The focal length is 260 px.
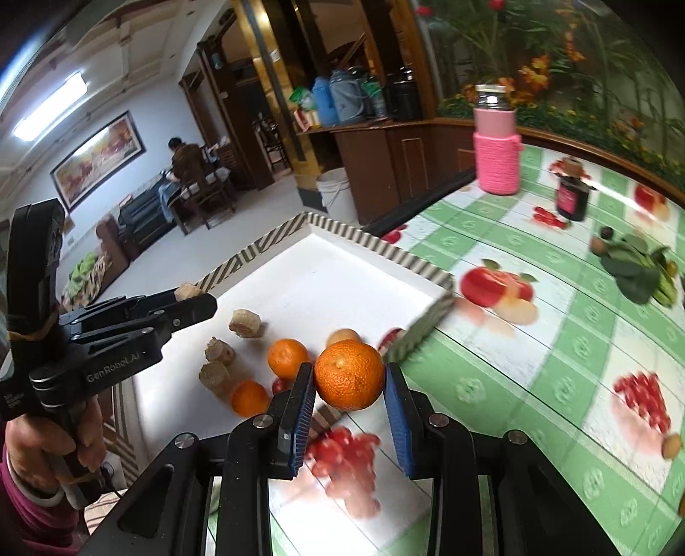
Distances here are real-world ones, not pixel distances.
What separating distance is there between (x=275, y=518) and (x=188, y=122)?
5253 millimetres

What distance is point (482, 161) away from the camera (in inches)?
13.38

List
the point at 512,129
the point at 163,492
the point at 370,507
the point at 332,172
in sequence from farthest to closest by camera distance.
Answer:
the point at 332,172 > the point at 512,129 > the point at 370,507 > the point at 163,492

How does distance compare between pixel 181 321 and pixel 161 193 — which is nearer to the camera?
pixel 181 321

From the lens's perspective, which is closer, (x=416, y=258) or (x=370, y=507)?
(x=370, y=507)

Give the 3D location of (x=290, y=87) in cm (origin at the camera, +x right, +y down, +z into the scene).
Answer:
(-39.3, -156.9, 140.1)

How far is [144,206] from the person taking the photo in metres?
3.26

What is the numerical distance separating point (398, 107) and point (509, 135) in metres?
1.12

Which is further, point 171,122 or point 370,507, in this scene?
point 171,122

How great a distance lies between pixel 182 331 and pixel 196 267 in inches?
88.59

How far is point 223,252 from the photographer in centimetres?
219.4

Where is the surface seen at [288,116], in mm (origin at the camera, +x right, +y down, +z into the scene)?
(-443, -1482, 1669)

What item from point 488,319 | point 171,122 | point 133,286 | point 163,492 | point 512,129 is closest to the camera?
point 163,492

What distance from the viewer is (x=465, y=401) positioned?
0.565ft

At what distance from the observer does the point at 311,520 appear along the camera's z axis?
0.447 ft

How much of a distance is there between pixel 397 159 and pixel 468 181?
40.43 inches

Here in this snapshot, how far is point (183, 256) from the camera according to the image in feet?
8.12

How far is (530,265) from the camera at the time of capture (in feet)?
0.79

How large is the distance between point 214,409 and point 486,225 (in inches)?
15.19

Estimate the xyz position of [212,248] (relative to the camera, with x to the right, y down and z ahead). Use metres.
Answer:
(-1.304, -0.553, 2.345)

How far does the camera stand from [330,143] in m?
1.78

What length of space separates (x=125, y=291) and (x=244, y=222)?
1845mm

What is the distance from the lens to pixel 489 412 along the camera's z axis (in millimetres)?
160
